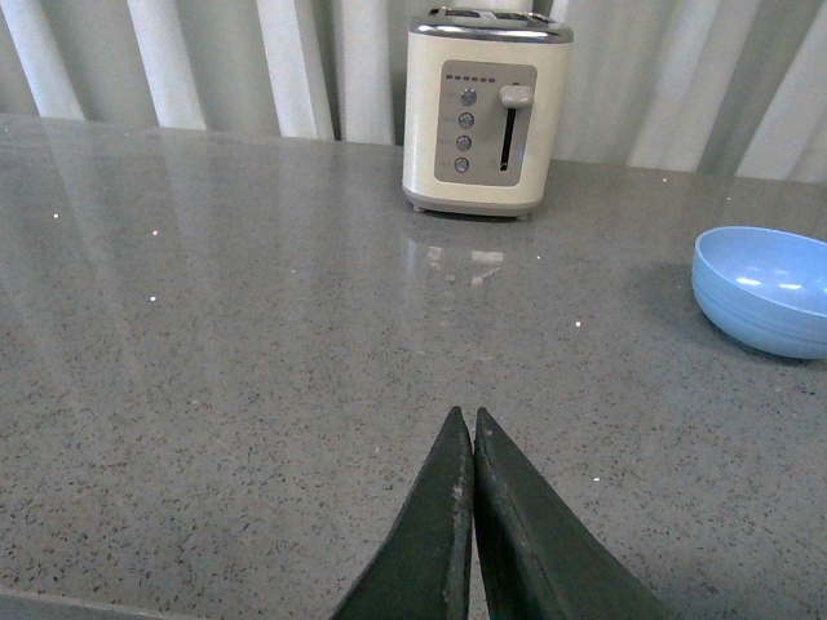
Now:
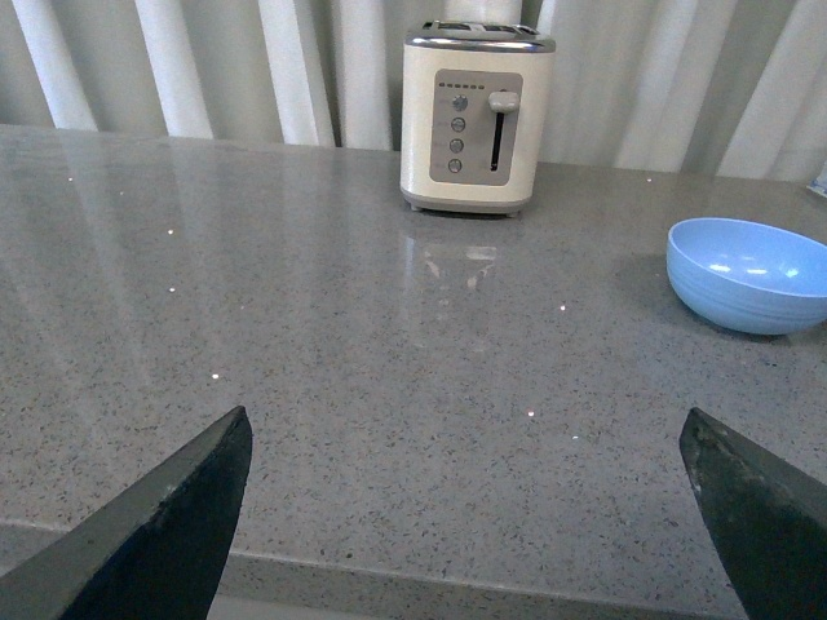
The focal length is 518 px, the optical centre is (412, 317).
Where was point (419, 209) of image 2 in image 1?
[422, 211]
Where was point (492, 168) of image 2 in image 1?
[502, 168]
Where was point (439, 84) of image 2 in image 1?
[446, 76]
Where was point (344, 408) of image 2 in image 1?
[337, 442]
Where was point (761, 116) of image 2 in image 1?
[785, 114]
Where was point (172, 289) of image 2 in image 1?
[153, 299]
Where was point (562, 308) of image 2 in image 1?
[578, 324]
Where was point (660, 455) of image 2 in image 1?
[693, 502]
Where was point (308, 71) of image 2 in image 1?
[306, 60]
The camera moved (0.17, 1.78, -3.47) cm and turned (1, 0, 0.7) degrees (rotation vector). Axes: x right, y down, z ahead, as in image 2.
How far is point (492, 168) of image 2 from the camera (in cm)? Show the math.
In image 1: (502, 168)
Lens distortion: small
Corrected for the turn = (502, 168) rotated by (-1, 0, -0.7) degrees = (500, 177)
Shift in y = 177 - 168 = 9 px, too small to triangulate
Estimated depth ≈ 53.1 cm
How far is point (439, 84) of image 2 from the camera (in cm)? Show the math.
In image 1: (446, 76)
Lens distortion: small
Corrected for the turn = (446, 76) rotated by (-1, 0, -0.7) degrees = (443, 87)
Shift in x = 443 - 439 = 4 px, too small to triangulate
Estimated depth ≈ 49.2 cm
